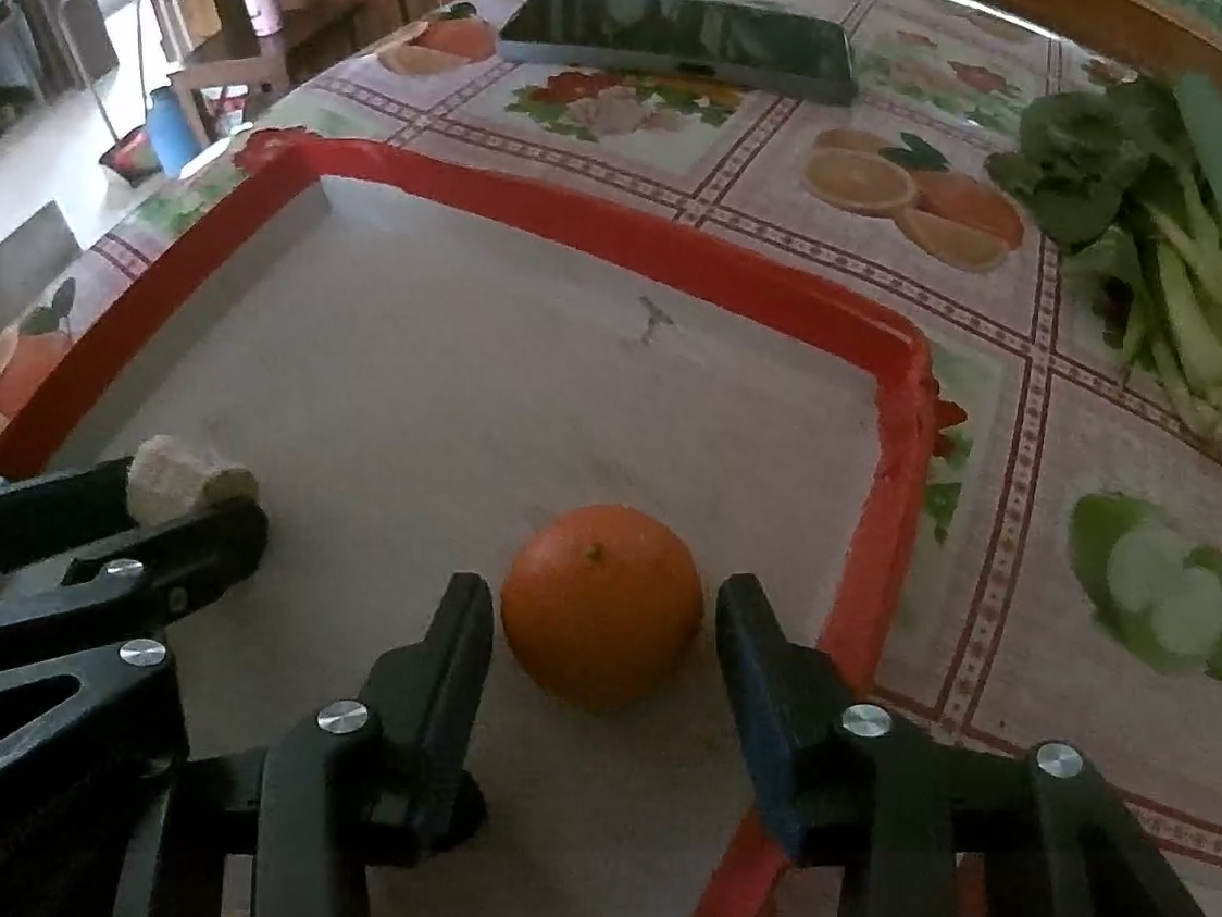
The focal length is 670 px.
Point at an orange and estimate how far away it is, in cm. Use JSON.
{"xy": [602, 604], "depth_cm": 10.4}
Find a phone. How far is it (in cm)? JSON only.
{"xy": [681, 44], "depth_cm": 26.4}
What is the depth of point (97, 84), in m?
2.166
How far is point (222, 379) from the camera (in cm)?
17.0
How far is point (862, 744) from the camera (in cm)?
7.0
